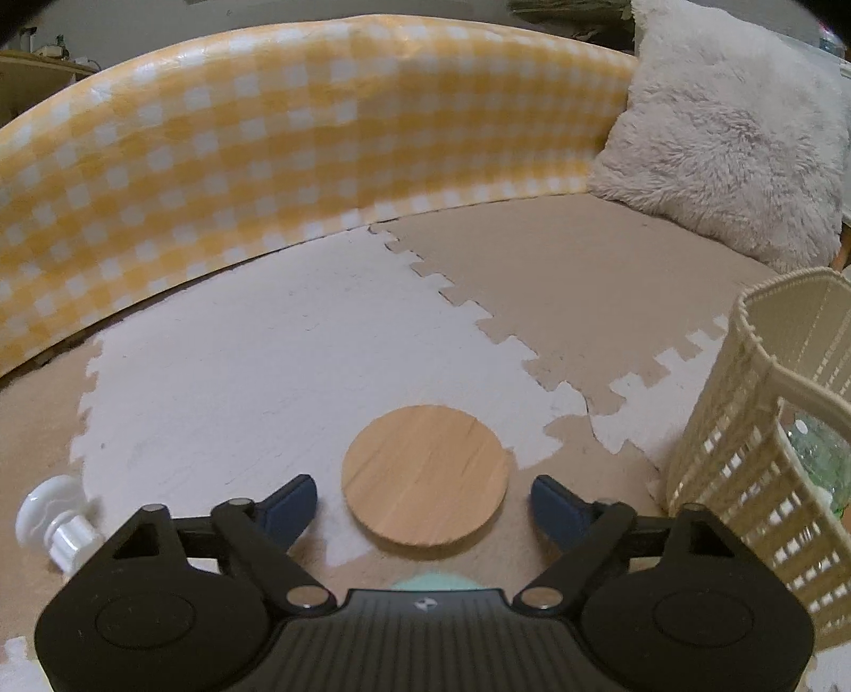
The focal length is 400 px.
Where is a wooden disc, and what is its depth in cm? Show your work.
Location: (426, 477)
Edge pixels: (343, 460), (505, 492)
Size in the image = sqrt((505 - 343)^2 + (492 - 460)^2) = 165 px
True size ≈ 6.7 cm
Depth = focal length * true size / size in the image = 400 * 6.7 / 165 = 16.2 cm
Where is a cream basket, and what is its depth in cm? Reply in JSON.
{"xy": [756, 458], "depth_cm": 8.7}
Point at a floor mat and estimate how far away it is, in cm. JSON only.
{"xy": [298, 373], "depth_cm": 22.9}
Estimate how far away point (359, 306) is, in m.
0.275
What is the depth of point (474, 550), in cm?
15.0
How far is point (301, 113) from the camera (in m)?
0.258
